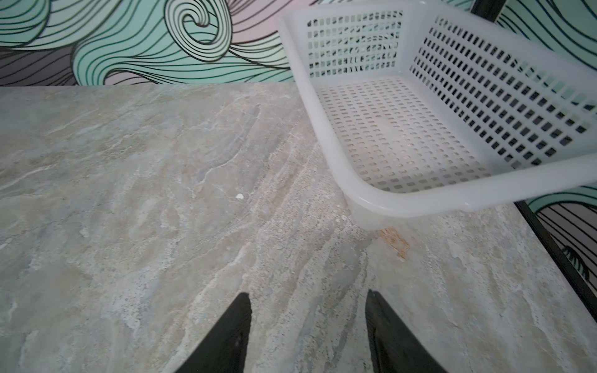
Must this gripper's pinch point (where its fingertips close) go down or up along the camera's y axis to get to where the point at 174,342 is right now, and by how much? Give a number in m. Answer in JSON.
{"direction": "down", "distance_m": 0.064}

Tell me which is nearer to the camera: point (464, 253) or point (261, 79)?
point (464, 253)

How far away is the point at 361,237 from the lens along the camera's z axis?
21.5 centimetres

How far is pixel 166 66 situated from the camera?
39.7 centimetres

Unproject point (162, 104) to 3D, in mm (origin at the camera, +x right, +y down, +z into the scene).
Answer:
(-237, -128, 356)

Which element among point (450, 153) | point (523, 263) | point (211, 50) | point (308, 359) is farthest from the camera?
point (211, 50)

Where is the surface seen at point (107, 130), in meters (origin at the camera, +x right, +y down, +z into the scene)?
(-0.293, -0.077, 0.314)

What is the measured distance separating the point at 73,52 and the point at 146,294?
0.459 m

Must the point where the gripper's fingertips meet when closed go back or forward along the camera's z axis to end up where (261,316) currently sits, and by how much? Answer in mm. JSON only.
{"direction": "forward", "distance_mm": 78}

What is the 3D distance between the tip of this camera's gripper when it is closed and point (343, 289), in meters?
0.105

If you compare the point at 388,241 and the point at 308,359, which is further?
the point at 388,241

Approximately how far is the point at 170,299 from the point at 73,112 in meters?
0.363

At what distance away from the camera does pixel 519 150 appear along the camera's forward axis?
9.12 inches

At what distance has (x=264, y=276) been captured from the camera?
0.193m

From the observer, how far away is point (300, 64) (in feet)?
0.684

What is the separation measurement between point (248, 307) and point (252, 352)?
91mm

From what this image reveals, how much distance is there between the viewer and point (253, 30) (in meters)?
0.367

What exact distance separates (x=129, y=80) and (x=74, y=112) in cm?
11.3

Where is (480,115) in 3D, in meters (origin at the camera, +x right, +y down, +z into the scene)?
(0.231, -0.084, 0.270)

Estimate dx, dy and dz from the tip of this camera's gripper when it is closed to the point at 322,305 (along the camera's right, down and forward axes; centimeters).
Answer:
(1.7, 4.5, 8.4)

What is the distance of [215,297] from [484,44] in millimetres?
392

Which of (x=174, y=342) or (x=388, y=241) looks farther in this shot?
(x=388, y=241)

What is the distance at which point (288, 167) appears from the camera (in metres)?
0.275

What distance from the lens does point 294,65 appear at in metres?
0.208

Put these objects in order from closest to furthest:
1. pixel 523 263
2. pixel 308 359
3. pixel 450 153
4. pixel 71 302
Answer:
pixel 308 359 → pixel 71 302 → pixel 523 263 → pixel 450 153

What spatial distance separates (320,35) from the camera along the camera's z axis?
32.6 cm

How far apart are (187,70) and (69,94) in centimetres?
19.9
